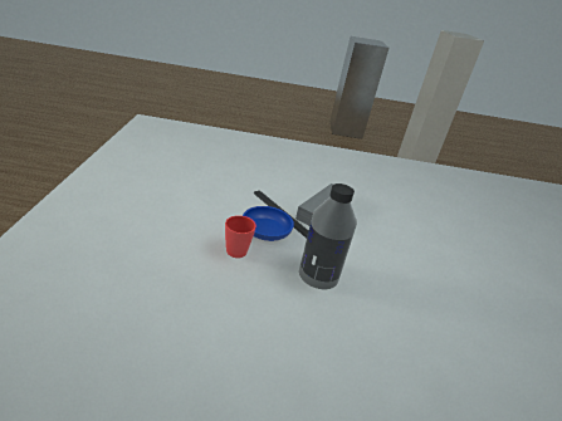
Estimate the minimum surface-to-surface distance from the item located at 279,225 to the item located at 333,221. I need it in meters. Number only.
0.052

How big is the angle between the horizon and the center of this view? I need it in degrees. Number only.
32

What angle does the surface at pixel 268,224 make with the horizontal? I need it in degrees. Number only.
2

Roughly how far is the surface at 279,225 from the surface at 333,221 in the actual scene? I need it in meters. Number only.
0.182

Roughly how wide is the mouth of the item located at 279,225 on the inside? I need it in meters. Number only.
0.081

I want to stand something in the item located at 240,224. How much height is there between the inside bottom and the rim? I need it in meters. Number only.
0.047

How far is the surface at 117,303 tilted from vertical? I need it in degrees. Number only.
90

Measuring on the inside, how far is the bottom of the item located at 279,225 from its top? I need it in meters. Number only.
0.017

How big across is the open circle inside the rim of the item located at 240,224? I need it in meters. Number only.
0.043

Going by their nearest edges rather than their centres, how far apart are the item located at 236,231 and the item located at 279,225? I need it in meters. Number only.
0.018

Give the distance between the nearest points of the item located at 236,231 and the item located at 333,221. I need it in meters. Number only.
0.077

